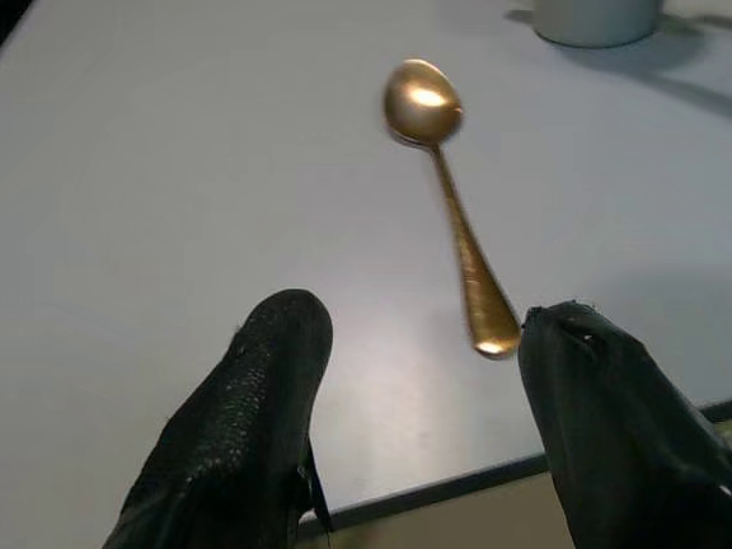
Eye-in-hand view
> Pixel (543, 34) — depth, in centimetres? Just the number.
33.4
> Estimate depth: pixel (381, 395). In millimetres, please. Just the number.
183
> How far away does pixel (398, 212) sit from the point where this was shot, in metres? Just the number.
0.236
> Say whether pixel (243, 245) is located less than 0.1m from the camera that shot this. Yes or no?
no
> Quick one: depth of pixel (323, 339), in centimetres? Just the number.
9.6
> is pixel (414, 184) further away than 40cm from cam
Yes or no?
no
